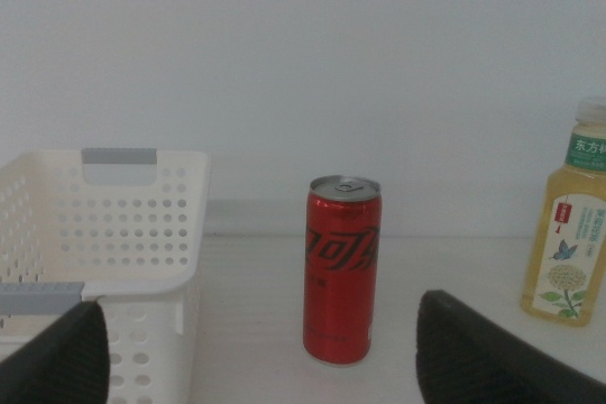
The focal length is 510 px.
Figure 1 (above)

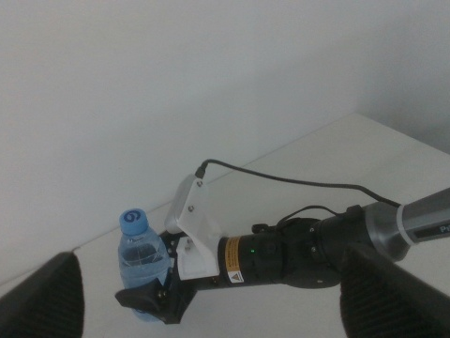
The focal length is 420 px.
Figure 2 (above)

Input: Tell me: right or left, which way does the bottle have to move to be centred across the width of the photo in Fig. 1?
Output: left
